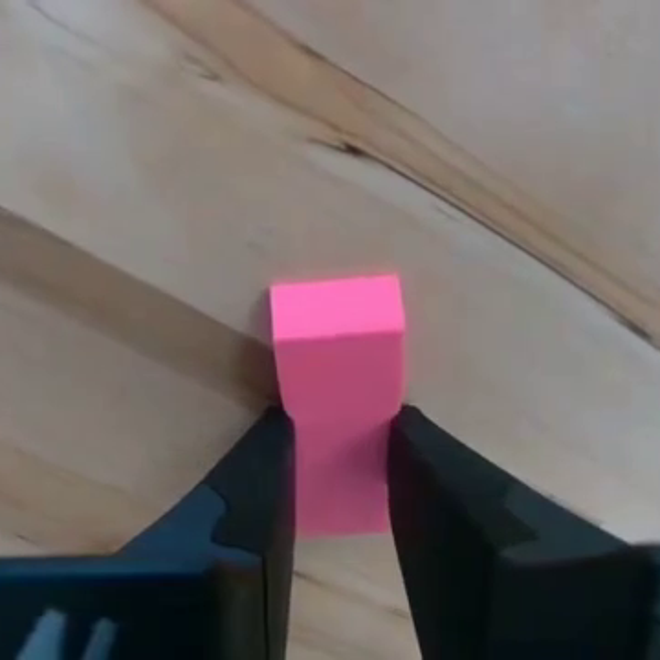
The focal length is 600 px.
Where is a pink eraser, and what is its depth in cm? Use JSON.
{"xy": [340, 319], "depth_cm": 8.6}
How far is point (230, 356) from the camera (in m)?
0.094
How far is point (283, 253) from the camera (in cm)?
8.6
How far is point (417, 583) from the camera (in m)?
0.082
